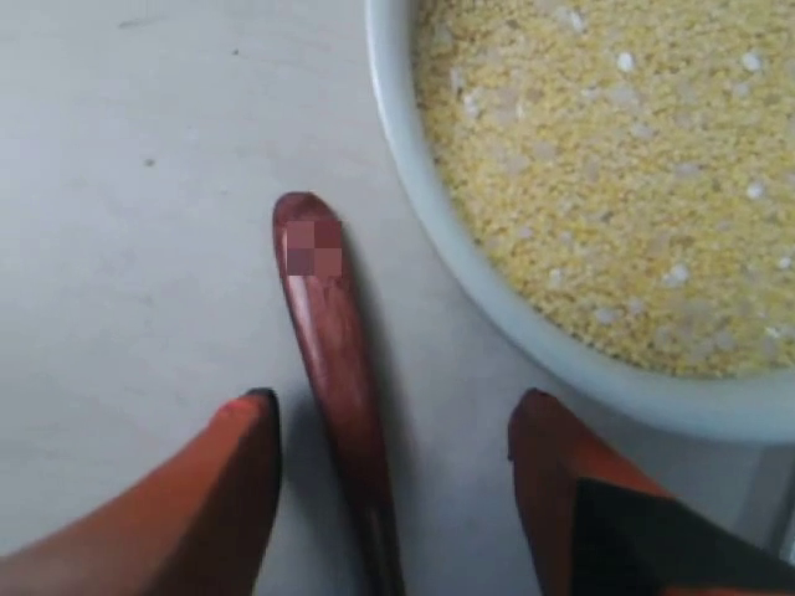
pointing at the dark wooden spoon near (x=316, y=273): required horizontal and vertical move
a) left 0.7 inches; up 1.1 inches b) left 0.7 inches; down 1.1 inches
a)
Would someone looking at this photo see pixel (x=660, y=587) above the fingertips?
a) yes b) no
b)
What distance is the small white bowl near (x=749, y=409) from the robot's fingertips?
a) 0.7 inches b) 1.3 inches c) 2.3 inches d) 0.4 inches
c)
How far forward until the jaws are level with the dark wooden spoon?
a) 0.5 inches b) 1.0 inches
a)
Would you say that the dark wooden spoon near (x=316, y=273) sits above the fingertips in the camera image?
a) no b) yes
b)
